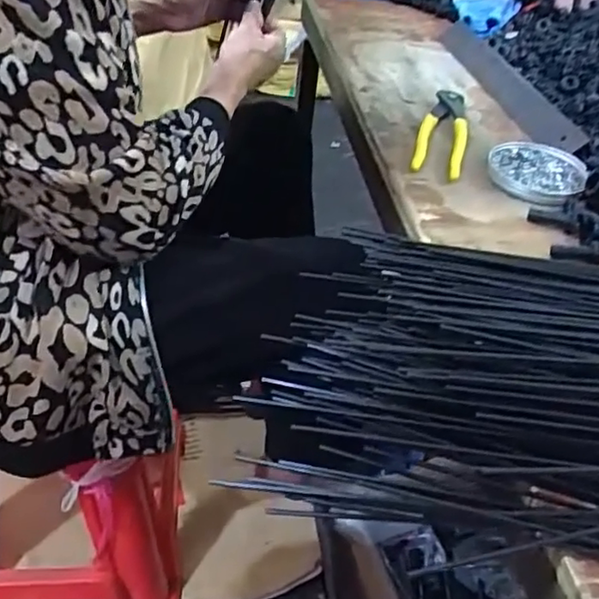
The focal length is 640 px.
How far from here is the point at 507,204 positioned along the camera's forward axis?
1.810 feet

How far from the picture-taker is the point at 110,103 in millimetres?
483

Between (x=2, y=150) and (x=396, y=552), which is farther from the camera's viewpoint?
(x=396, y=552)

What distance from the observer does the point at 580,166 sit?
58.0 cm

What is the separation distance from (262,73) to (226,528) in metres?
0.726

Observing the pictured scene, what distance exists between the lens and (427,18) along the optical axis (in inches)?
34.52

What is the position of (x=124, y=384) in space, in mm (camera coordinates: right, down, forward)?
(-165, 80, 601)

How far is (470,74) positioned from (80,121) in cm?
46.9

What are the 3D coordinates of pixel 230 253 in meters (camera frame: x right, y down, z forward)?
(-0.068, -0.045, 0.630)

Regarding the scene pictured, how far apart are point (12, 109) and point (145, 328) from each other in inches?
8.84

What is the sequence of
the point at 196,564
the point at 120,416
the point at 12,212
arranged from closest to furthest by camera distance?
the point at 12,212 → the point at 120,416 → the point at 196,564

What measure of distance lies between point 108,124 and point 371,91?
0.320m

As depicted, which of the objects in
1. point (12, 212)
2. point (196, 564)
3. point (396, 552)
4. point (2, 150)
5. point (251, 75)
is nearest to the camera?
point (2, 150)

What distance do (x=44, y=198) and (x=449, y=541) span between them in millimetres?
699

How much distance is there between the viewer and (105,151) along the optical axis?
0.494 m

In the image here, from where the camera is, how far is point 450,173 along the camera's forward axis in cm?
57.4

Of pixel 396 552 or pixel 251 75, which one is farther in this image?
pixel 396 552

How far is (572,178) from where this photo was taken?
579 millimetres

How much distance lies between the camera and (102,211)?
1.687 ft

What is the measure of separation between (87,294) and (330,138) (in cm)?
162.1

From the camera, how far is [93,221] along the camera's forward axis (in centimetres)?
51.9

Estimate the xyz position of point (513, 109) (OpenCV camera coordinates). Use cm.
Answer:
(22.7, -20.1, 67.6)

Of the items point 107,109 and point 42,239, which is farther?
point 42,239
